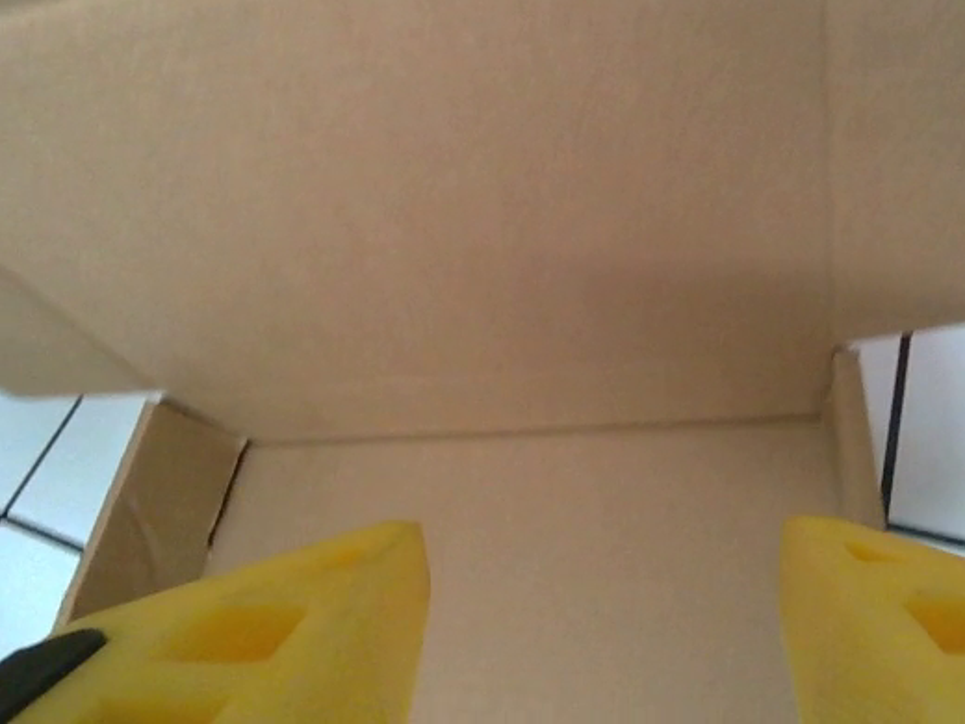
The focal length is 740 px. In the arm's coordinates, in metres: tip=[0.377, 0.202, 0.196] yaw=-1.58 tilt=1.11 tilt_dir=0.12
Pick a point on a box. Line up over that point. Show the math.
Box: pixel (494, 177)
Going straight down, the gripper lands at: (748, 710)
Error right in the image ≈ -0.035 m
Error up in the image ≈ 0.108 m
Image right, in the arm's axes = (cos(yaw), sin(yaw)) = (cos(-1.58), sin(-1.58)) = (-0.009, -1.000)
Image up, in the arm's axes = (-sin(yaw), cos(yaw)) = (1.000, -0.009)
Move = error right × image right + error up × image up = -0.035 × (-0.009, -1.000) + 0.108 × (1.000, -0.009) = (0.108, 0.034) m
New position = tip + move = (0.377, 0.202) + (0.108, 0.034) = (0.485, 0.236) m
Length of the move = √(0.108² + 0.034²) = 0.113 m
Lined up to begin with (within 0.02 m)? 0.113 ≥ 0.02, so no
